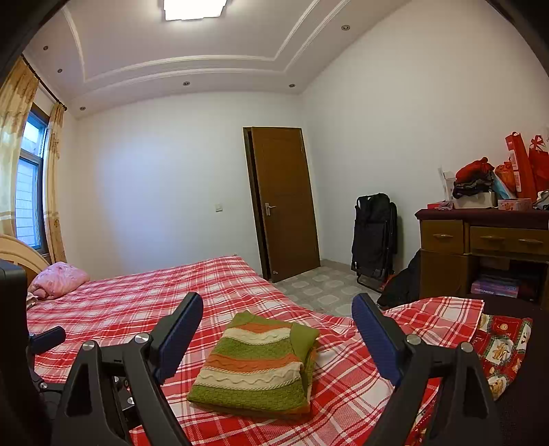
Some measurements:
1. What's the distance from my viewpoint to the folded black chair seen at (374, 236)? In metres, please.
approx. 1.82 meters
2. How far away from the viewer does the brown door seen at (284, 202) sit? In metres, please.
approx. 2.71 meters
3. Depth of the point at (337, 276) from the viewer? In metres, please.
approx. 2.48 meters
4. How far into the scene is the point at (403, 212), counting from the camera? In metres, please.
approx. 1.63 meters
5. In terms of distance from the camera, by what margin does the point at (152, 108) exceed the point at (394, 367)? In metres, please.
approx. 1.97 meters
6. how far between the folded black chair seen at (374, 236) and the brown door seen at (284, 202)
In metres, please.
approx. 1.28 meters
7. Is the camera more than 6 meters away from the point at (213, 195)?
nope
